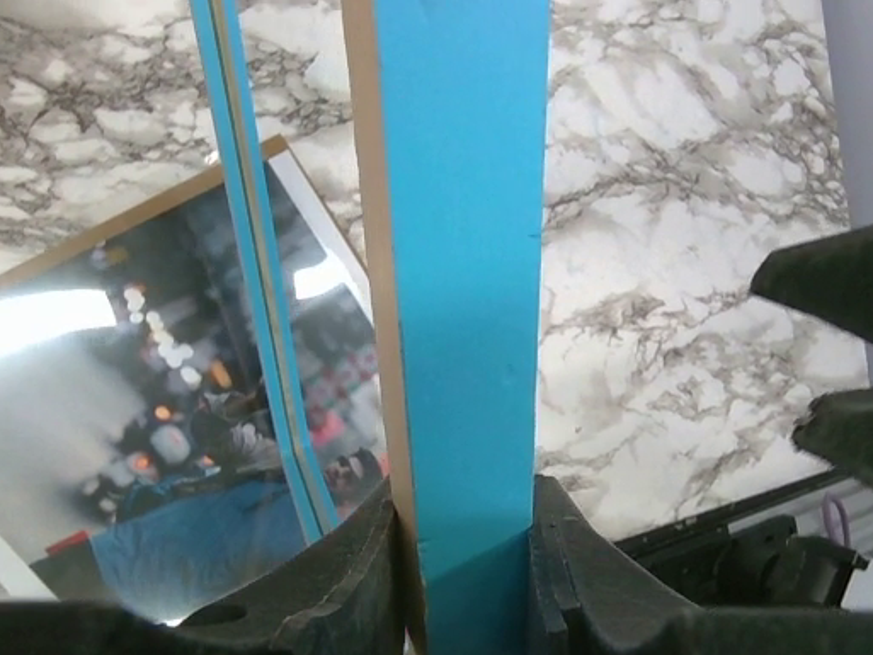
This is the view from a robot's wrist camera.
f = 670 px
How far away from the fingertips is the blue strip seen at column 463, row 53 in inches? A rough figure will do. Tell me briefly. Something like 4 in.
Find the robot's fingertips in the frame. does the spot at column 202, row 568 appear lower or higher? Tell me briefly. The spot at column 202, row 568 is lower in the frame.
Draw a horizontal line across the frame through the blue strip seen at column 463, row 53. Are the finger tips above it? No.
